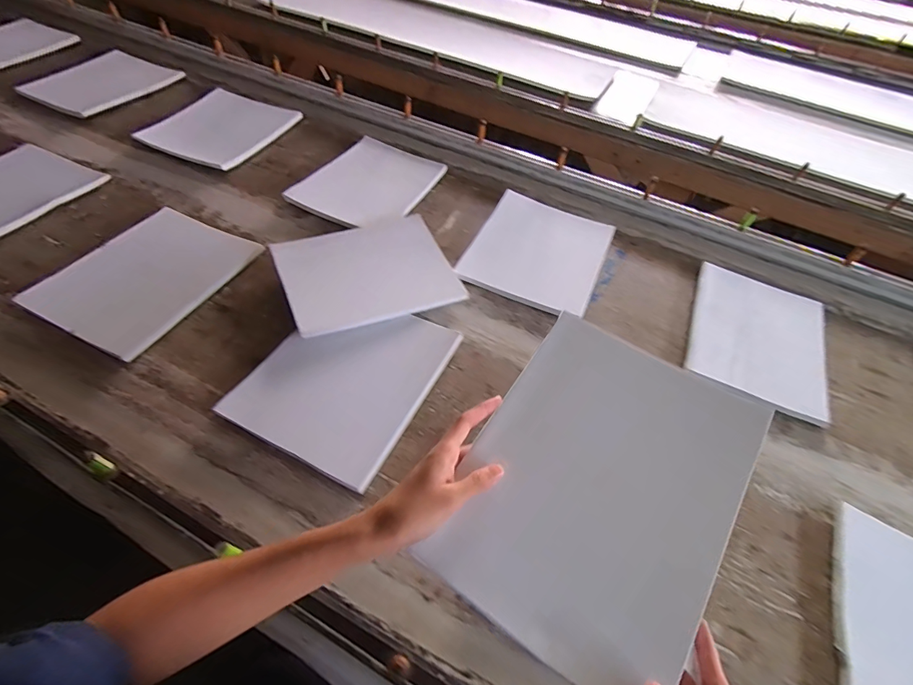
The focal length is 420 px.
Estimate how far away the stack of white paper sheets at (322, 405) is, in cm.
59.4
